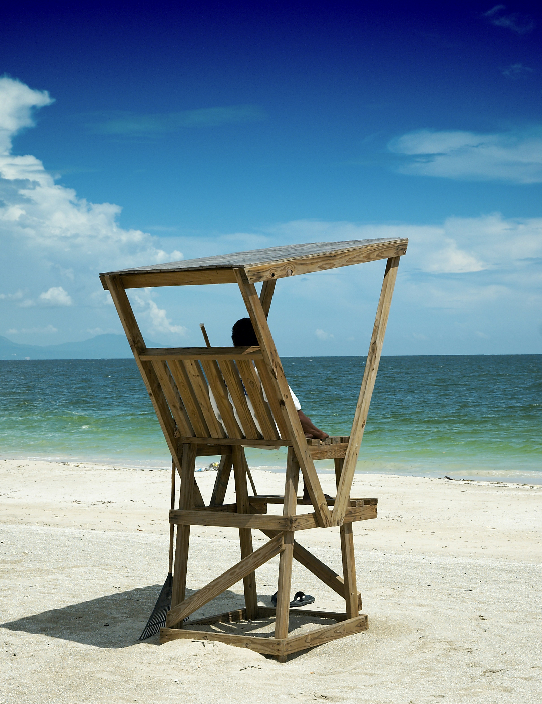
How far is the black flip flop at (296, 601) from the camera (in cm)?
561.3
